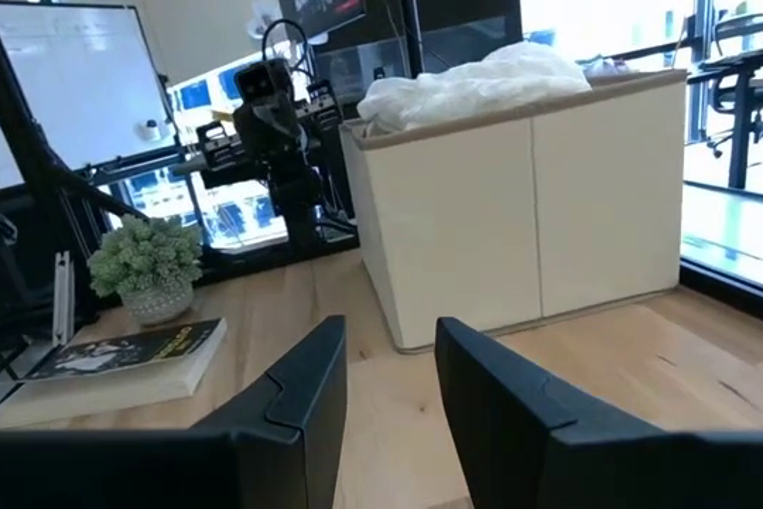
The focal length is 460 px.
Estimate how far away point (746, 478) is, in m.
0.034
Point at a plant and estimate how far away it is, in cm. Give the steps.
Position in the image: (147, 255)
Edges: (91, 257), (201, 248)
Size in the image = sqrt((201 - 91)**2 + (257 - 248)**2) = 110 px
Real size ~ 14.4 cm
Depth = focal length * real size / size in the image = 460 * 14.4 / 110 = 60.2 cm
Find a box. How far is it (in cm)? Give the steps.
Position in the image: (517, 202)
Edges: (513, 109), (549, 316)
Size in the image = sqrt((549 - 513)**2 + (316 - 109)**2) = 210 px
Real size ~ 20.6 cm
Depth = focal length * real size / size in the image = 460 * 20.6 / 210 = 45.1 cm
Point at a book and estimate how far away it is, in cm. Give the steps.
Position in the image: (115, 373)
Edges: (16, 392), (213, 355)
Size in the image = sqrt((213 - 16)**2 + (392 - 355)**2) = 200 px
Real size ~ 21.8 cm
Depth = focal length * real size / size in the image = 460 * 21.8 / 200 = 50.1 cm
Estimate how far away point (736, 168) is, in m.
3.047
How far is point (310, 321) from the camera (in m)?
0.557
